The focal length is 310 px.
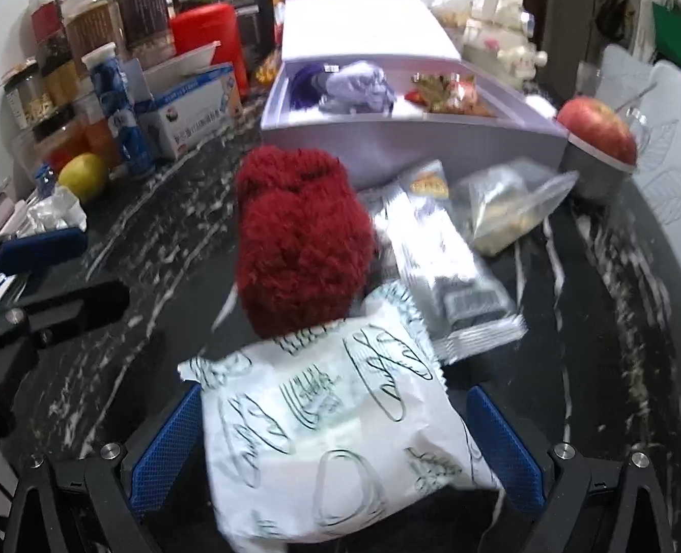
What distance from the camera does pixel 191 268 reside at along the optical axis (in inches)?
6.90

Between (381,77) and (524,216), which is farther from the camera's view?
(381,77)

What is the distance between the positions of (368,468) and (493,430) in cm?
4.1

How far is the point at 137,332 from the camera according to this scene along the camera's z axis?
5.80 inches

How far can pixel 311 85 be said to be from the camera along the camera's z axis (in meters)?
0.307

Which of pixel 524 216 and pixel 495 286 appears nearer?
pixel 495 286

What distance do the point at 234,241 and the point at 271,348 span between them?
10.7 centimetres

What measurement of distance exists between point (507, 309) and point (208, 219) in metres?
0.191

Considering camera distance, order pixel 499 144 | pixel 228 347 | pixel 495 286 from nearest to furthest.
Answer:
1. pixel 495 286
2. pixel 228 347
3. pixel 499 144

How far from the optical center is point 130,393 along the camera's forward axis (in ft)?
0.409

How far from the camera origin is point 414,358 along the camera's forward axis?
0.087m

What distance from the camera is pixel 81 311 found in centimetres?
7.8

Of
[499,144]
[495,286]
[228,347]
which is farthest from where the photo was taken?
[499,144]

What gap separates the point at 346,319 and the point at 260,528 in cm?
7.1

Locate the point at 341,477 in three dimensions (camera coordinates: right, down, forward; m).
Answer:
(0.000, 0.054, 0.072)

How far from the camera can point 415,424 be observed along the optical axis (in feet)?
0.250

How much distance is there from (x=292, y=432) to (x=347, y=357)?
0.091ft

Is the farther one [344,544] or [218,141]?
[218,141]

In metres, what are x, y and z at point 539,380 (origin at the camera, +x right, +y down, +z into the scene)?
(0.095, 0.048, 0.121)

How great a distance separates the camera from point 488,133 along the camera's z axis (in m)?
0.173

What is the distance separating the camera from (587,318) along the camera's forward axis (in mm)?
140

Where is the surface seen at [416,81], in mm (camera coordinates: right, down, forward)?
(78, -201, 271)
